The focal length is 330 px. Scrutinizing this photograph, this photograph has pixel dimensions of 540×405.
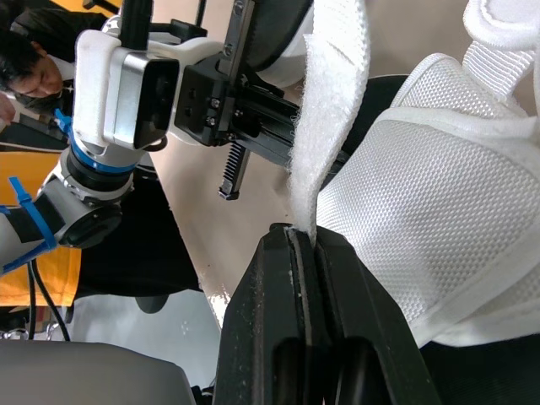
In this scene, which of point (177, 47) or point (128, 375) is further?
point (128, 375)

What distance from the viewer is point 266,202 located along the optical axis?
25.3 cm

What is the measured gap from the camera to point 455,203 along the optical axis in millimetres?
115

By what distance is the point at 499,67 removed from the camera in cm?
12.2

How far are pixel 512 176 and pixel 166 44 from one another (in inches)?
7.01

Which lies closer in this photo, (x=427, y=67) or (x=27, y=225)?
(x=427, y=67)

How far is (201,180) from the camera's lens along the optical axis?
33.3 cm

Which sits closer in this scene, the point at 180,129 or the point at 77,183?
the point at 180,129

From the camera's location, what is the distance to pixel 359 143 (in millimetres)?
171

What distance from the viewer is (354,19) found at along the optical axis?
62mm

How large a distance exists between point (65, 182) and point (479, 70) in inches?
12.74

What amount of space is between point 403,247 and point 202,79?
0.426ft

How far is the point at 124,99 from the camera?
0.14 m

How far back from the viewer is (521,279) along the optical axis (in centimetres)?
10.1

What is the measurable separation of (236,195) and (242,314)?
177 millimetres

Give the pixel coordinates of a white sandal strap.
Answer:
(332, 101)

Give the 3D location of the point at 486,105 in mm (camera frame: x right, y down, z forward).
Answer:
(79, -37, 121)

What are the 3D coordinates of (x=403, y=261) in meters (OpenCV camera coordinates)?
(0.049, 0.021, 0.124)
